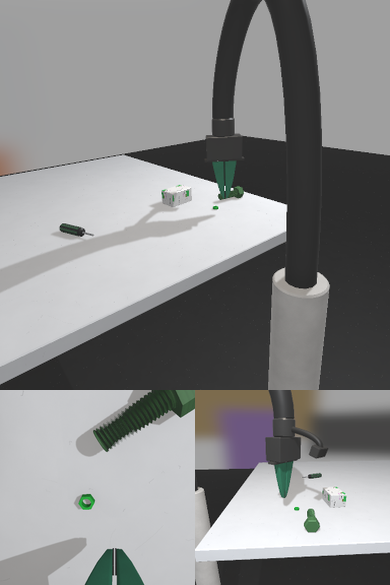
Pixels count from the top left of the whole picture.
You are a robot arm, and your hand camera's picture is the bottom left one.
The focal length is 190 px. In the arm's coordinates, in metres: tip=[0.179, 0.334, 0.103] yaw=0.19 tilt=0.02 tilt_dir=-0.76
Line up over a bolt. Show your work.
Bolt: at (148, 413)
Spot straight below the gripper: (113, 525)
Offset right in the picture ~ 0.024 m
Offset up in the picture ~ 0.102 m
Picture right, in the arm's axes = (cos(yaw), sin(yaw)) = (cos(0.19), sin(0.19)) = (0.982, 0.189)
Picture up, in the arm's axes = (-sin(yaw), cos(yaw)) = (-0.189, 0.982)
Move = offset right * picture right + offset up * picture up = 0.024 * (0.982, 0.189) + 0.102 * (-0.189, 0.982) = (0.004, 0.105) m
Target = tip + move = (0.179, 0.334) + (0.004, 0.105) = (0.183, 0.439) m
Length of the move = sqrt(0.004**2 + 0.105**2) = 0.105 m
Already lined up (within 0.02 m)? 0.105 >= 0.02, so no
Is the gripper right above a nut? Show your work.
Nut: at (84, 505)
Spot straight below the gripper: (113, 525)
Offset right in the picture ~ -0.027 m
Offset up in the picture ~ 0.023 m
Picture right, in the arm's axes = (cos(yaw), sin(yaw)) = (cos(0.19), sin(0.19)) = (0.982, 0.189)
Picture up, in the arm's axes = (-sin(yaw), cos(yaw)) = (-0.189, 0.982)
Move = offset right * picture right + offset up * picture up = -0.027 * (0.982, 0.189) + 0.023 * (-0.189, 0.982) = (-0.031, 0.017) m
Target = tip + move = (0.179, 0.334) + (-0.031, 0.017) = (0.148, 0.351) m
Length of the move = sqrt((-0.031)**2 + 0.017**2) = 0.035 m
Lined up (within 0.02 m)? 0.035 >= 0.02, so no
